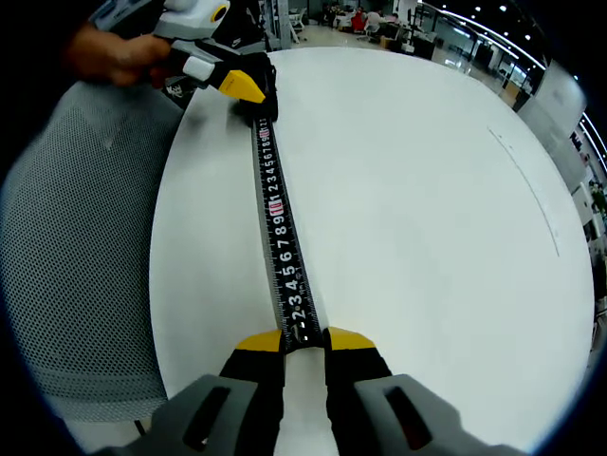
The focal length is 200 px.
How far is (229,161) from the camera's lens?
0.19m

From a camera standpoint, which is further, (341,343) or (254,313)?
(254,313)

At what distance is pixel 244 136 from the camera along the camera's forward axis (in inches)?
8.27

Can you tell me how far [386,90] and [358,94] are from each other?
67mm

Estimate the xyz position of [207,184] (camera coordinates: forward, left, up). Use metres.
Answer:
(0.182, 0.102, 0.051)

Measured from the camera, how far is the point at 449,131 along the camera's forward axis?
8.68 inches

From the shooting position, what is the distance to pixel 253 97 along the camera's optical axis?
0.554 ft

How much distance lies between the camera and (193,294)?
138 mm

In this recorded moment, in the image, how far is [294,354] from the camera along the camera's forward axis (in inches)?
4.74

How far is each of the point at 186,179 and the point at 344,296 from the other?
0.20m

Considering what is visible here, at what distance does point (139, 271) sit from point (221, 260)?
0.10 meters

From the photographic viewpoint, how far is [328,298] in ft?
0.45

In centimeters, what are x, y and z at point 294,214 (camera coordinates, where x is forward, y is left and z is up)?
(16.4, 1.0, 1.7)

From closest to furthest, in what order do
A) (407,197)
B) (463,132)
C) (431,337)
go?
(431,337) → (407,197) → (463,132)

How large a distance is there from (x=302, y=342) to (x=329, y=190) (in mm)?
124

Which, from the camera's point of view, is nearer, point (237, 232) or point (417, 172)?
point (237, 232)

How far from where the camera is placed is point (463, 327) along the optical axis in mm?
119

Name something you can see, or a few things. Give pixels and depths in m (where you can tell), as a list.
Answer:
- blade (280, 238): 0.142 m
- grey mesh chair (86, 257)
